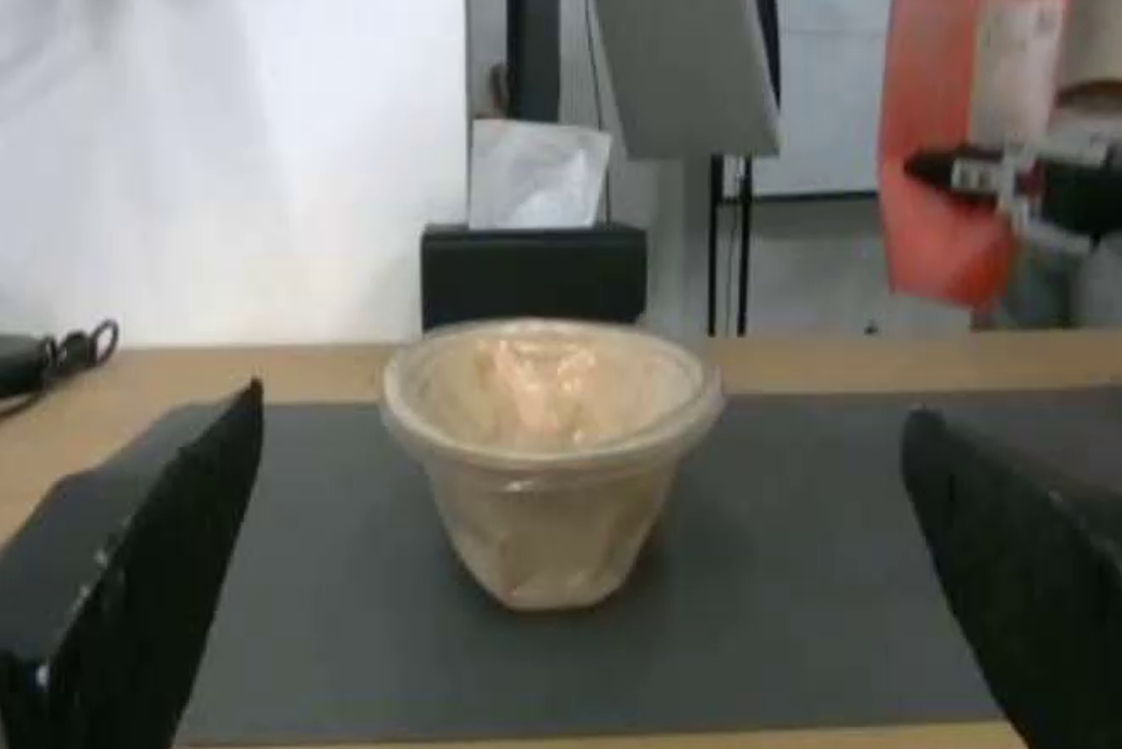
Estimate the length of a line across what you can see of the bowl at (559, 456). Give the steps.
Actual span: about 14.0 cm
Endpoints: (390, 361), (659, 512)
Span in the image = sqrt((659 - 390)^2 + (512 - 361)^2) = 308 px
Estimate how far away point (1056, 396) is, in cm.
65.3
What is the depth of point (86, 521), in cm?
9.2
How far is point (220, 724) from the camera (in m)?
0.29
